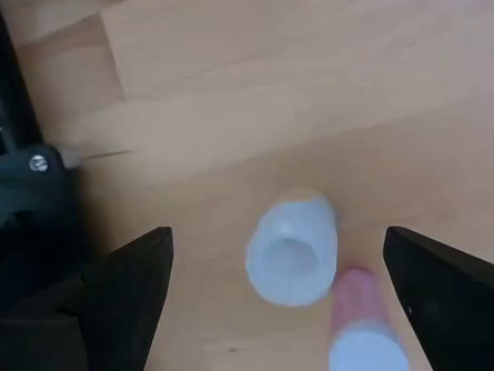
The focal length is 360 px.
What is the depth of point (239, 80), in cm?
18.0
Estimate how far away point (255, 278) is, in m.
0.13
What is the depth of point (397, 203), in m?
0.17
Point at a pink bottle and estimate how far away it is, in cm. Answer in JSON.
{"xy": [366, 354], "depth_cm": 12.2}
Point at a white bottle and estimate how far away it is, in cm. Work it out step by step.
Position in the image: (292, 249)
Endpoints: (248, 247), (336, 247)
Span in pixels = 336 - 248 = 88 px
Physical span ≈ 3.2 cm
Depth = focal length × physical span / span in pixels = 360 × 3.2 / 88 = 13.1 cm
